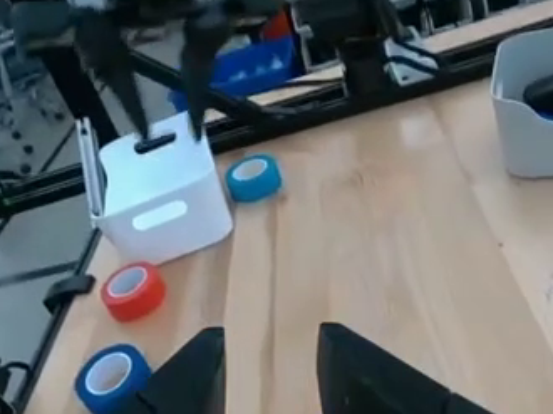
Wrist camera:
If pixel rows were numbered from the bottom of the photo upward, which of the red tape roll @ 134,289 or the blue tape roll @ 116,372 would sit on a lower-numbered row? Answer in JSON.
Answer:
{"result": "the blue tape roll"}
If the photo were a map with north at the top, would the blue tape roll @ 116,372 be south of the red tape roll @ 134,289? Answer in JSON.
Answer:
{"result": "yes"}
